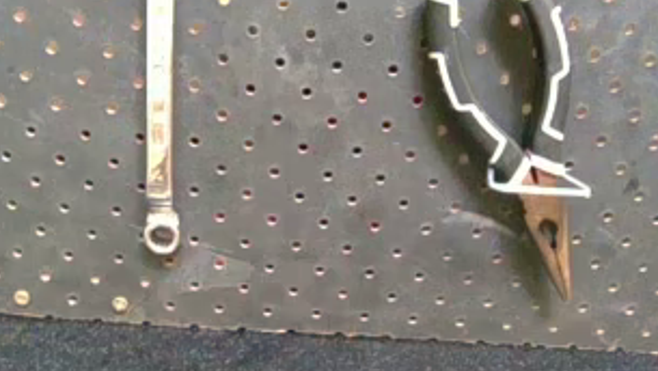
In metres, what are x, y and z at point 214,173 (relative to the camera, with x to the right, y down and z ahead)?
(-0.056, -0.005, 0.342)

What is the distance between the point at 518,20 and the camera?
322 millimetres

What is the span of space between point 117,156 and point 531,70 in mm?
198

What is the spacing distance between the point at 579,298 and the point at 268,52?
0.207 meters

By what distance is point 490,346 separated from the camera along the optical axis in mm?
378

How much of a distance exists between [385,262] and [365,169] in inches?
2.04

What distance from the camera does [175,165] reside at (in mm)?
340

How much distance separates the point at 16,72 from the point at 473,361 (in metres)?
0.267

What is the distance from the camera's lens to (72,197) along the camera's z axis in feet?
1.127

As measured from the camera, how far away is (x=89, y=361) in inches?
13.32

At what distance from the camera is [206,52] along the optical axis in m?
0.322

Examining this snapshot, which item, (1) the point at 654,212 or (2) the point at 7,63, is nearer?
(2) the point at 7,63

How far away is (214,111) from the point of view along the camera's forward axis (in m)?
0.331

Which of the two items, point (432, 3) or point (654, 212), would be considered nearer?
point (432, 3)

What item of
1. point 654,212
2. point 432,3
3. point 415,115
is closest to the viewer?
point 432,3

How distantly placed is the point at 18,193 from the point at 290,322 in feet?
0.504

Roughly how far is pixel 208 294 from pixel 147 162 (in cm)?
7.8

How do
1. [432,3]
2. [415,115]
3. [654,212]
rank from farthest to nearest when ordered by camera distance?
[654,212] > [415,115] > [432,3]

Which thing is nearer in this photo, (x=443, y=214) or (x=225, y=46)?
(x=225, y=46)

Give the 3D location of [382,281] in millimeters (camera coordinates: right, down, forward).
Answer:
(28, 51, 365)

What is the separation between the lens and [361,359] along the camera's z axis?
14.12 inches

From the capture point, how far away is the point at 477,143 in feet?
1.103

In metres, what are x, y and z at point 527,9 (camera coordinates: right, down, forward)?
(0.084, -0.074, 0.311)
